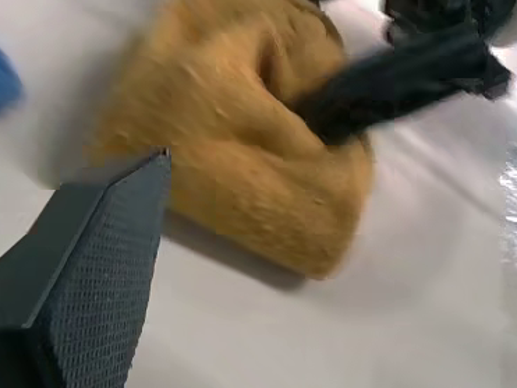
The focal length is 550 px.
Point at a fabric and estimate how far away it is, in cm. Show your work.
Location: (236, 46)
Edge pixels: (134, 48), (371, 171)
Apparent span = sqrt((371 - 134)^2 + (171 - 48)^2) = 267 px
Physical span ≈ 8.1 cm
Distance from the camera = focal length * physical span / apparent span = 550 * 8.1 / 267 = 16.7 cm
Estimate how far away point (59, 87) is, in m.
0.163
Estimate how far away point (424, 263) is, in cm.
19.9
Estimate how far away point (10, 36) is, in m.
0.166
